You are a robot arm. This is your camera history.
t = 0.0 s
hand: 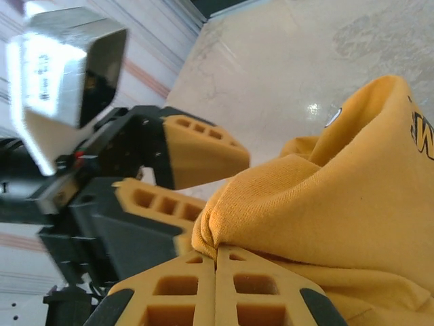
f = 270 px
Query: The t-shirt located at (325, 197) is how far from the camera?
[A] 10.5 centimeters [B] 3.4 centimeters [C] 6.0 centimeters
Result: A
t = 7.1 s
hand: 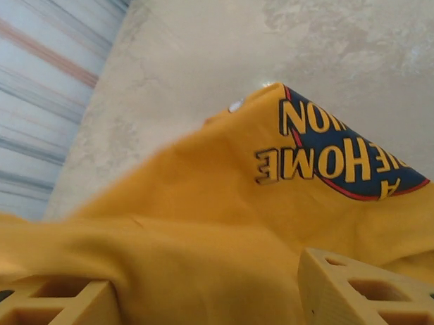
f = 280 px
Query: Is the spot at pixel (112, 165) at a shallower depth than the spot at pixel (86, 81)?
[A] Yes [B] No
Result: A
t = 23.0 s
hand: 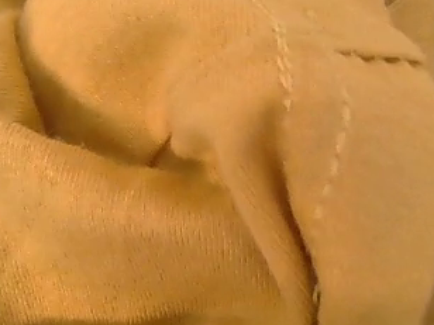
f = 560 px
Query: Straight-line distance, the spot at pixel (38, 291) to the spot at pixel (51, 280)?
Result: 0.3 centimeters
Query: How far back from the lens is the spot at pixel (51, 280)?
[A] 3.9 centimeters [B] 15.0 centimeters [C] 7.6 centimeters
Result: C
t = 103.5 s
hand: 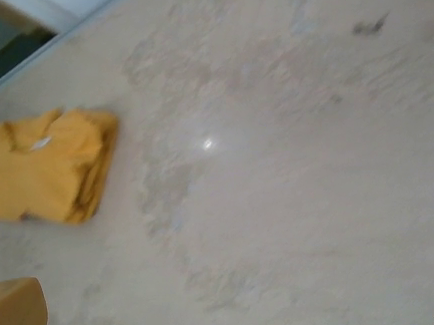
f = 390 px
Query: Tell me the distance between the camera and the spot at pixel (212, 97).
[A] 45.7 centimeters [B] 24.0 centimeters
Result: A
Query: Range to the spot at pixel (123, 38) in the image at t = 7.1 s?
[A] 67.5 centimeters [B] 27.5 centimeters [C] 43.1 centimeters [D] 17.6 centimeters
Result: A
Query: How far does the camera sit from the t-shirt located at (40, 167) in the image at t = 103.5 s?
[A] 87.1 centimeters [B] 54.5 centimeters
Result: B
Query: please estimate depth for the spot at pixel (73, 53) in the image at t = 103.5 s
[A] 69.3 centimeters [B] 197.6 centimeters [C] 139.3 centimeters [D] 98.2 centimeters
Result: A
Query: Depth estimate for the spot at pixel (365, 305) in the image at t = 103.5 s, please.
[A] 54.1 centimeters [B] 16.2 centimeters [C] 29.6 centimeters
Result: C
